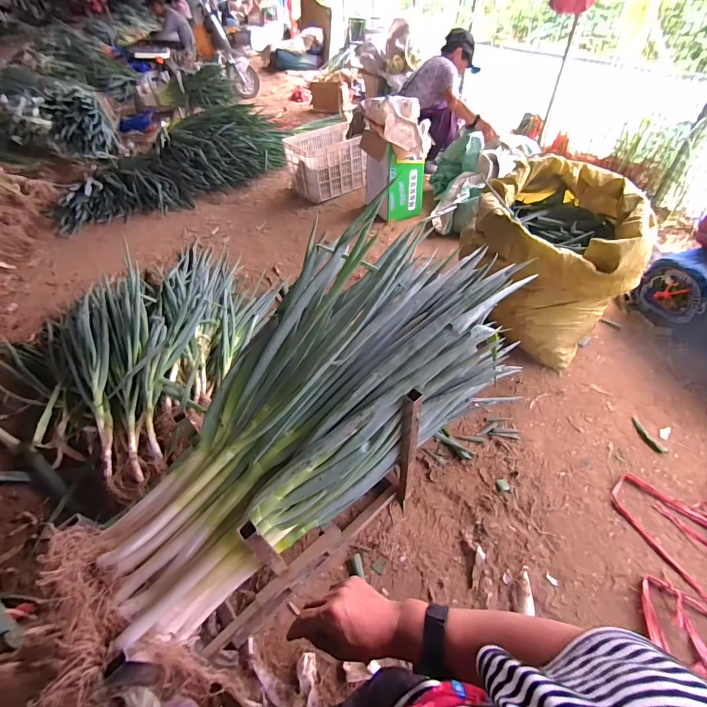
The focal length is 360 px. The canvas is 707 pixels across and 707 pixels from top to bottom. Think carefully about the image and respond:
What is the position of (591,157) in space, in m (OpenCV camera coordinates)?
(1.443, -1.188, 2.163)

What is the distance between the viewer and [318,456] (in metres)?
0.617

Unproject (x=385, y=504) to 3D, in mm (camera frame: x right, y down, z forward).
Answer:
(90, 419, 995)

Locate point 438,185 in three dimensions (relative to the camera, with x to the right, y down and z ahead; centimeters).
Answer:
(52.8, -104.1, 221.4)

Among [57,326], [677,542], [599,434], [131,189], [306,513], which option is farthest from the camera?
[131,189]

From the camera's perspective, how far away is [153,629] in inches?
22.20

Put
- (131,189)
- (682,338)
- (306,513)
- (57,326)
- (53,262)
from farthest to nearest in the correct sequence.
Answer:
(131,189), (53,262), (57,326), (682,338), (306,513)

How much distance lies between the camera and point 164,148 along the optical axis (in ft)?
7.440

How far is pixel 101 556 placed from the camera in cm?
63.9

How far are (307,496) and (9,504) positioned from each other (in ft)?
3.448

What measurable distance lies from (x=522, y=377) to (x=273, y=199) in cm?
184.1

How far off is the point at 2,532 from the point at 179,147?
2223 millimetres

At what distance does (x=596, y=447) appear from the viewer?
104.3 cm

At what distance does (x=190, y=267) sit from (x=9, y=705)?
151.1cm

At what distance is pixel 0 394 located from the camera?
4.331 ft

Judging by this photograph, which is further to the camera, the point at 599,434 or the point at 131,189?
the point at 131,189

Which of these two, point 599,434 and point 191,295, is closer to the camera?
point 599,434

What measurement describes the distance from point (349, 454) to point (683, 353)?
1342mm

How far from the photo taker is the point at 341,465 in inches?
24.79

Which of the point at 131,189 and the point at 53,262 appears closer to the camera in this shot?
the point at 53,262

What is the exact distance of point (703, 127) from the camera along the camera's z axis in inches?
65.28

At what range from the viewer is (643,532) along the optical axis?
0.878 m

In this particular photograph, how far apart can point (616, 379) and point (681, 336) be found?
1.026 feet
